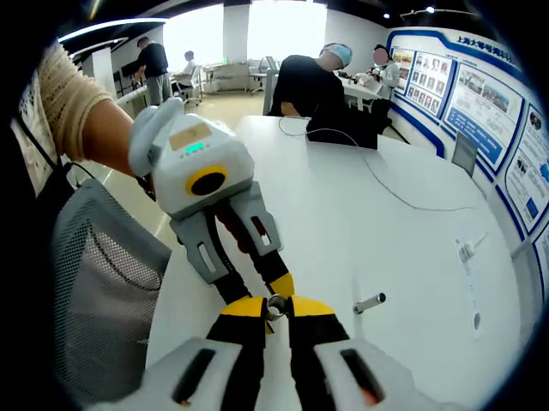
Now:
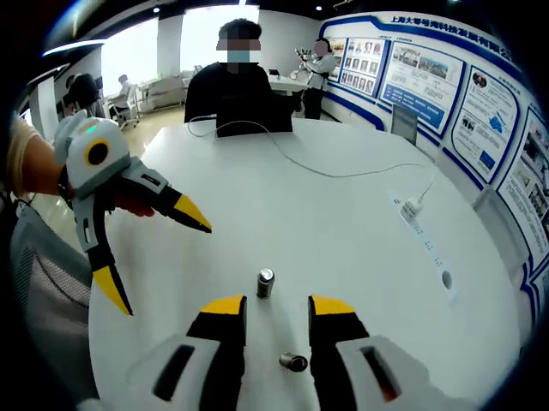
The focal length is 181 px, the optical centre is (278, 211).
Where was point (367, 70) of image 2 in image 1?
[434, 89]
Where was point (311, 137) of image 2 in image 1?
[394, 159]
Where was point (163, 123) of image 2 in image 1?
[227, 107]
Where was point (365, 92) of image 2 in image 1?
[430, 111]
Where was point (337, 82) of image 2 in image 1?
[403, 95]
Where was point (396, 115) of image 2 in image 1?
[459, 143]
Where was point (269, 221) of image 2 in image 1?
[365, 243]
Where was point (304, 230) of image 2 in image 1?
[391, 257]
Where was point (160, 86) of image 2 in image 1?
[226, 70]
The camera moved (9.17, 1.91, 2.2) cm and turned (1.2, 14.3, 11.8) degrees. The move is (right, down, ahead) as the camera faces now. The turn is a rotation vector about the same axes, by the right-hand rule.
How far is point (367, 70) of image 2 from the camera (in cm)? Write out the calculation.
Match in image 1: (434, 89)
Lens distortion: too large to triangulate
Estimated depth ≈ 196.5 cm
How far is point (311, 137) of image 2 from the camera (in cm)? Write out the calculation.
Match in image 1: (394, 159)
Lens distortion: too large to triangulate
Estimated depth ≈ 50.8 cm
